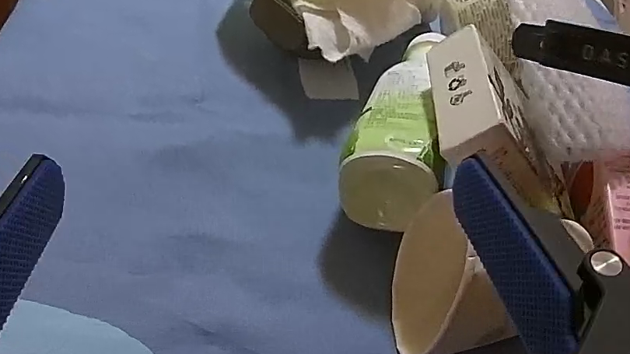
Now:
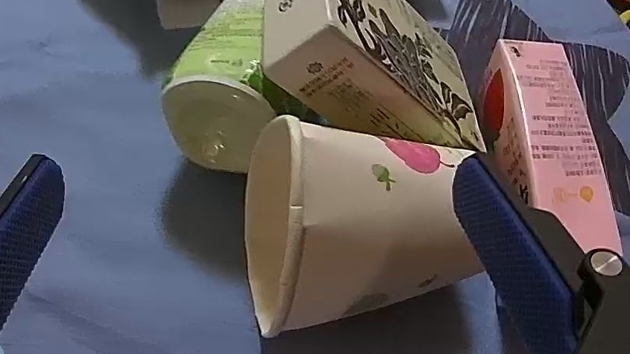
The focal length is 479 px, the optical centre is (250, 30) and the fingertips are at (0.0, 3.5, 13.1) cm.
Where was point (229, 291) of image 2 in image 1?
[375, 328]
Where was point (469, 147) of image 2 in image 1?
[566, 217]
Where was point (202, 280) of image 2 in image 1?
[354, 319]
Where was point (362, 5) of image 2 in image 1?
[510, 103]
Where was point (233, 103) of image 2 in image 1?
[406, 176]
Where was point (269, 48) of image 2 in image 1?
[445, 135]
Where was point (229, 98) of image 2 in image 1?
[404, 172]
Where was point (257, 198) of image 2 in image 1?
[411, 254]
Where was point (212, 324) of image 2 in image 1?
out of view
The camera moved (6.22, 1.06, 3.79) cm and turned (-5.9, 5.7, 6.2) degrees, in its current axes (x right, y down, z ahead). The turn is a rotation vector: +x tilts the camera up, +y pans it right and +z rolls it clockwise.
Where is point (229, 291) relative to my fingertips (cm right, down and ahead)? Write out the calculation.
Same point in image 1: (375, 328)
Lens distortion: too large to triangulate
Estimated depth ~ 17.2 cm
Right of the camera ~ -0.8 cm
Down from the camera ~ 10.5 cm
From the fingertips = (right, down, depth) - fingertips = (-0.8, 10.5, 17.2) - (0.0, 3.5, 13.1) = (-0.8, 7.0, 4.1) cm
Between the fingers? no
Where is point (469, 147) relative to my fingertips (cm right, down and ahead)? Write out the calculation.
Same point in image 1: (566, 217)
Lens distortion: too large to triangulate
Estimated depth ~ 19.2 cm
Right of the camera ~ 9.7 cm
Down from the camera ~ 5.2 cm
From the fingertips = (right, down, depth) - fingertips = (9.7, 5.2, 19.2) - (0.0, 3.5, 13.1) = (9.7, 1.7, 6.1) cm
Between the fingers? no
